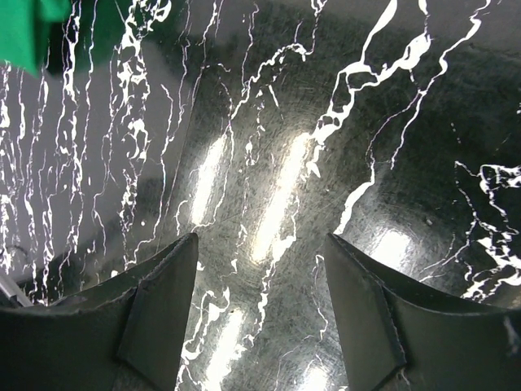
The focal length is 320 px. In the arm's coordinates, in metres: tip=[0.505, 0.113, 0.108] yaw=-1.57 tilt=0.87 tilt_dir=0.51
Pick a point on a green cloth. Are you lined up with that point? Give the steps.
Green cloth: pixel (26, 19)
Spot straight below the gripper: (328, 208)
Offset right in the picture: about -0.348 m
Offset up in the picture: about 0.192 m
Picture right, in the arm's axes = (cos(yaw), sin(yaw)) = (cos(-1.57), sin(-1.57)) = (0.001, -1.000)
Picture up, in the arm's axes = (-sin(yaw), cos(yaw)) = (1.000, 0.001)
Move = offset right * picture right + offset up * picture up = -0.348 * (0.001, -1.000) + 0.192 * (1.000, 0.001) = (0.192, 0.348) m
New position = tip + move = (0.505, 0.113) + (0.192, 0.348) = (0.697, 0.461) m
Distance to move = sqrt(0.192^2 + 0.348^2) = 0.397 m
Lined up (within 0.02 m)? 0.397 >= 0.02, so no
